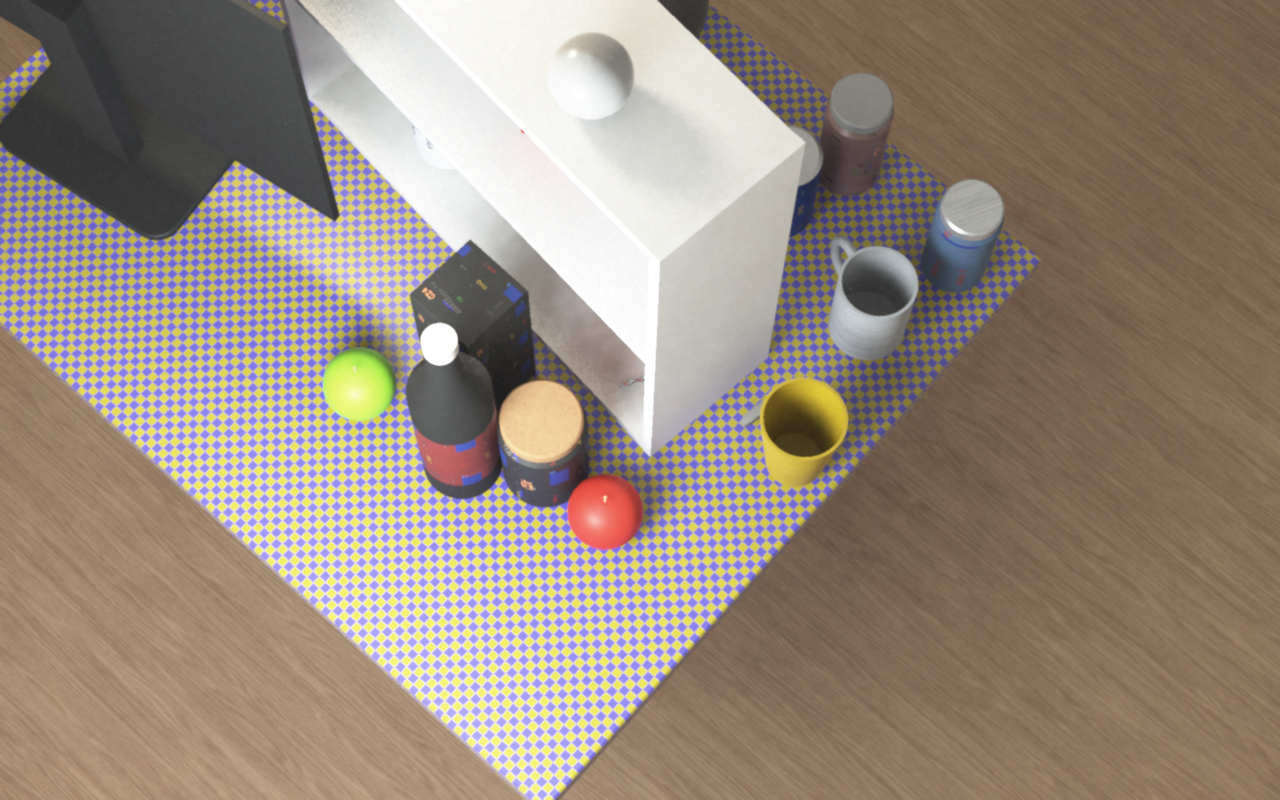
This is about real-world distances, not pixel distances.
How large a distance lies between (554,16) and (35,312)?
0.686 metres

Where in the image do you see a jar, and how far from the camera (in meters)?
[962, 235], 2.009 meters

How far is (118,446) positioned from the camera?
9.361 ft

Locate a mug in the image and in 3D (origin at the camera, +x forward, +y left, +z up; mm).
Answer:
(873, 294), at (2122, -229, 104)

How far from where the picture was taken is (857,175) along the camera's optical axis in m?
2.116

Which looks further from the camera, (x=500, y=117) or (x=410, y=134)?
(x=410, y=134)

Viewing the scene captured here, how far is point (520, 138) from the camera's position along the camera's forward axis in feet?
6.325

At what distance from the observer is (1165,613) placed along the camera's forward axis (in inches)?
109.71

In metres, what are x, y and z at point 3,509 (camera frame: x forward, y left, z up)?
(2.820, 0.832, -0.143)

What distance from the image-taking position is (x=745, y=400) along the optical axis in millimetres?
2085

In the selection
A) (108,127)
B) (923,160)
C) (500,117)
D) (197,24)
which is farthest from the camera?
(923,160)

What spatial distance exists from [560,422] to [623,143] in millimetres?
334

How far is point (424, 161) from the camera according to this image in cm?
216.1

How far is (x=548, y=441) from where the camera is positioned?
1.921 m

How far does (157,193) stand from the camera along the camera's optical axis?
2.146 m

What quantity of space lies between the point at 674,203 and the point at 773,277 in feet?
0.851

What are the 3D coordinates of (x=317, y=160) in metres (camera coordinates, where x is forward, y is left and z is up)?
(1.905, 0.285, 0.211)

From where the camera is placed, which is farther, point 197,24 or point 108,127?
point 108,127

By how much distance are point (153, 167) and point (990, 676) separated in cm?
125.3
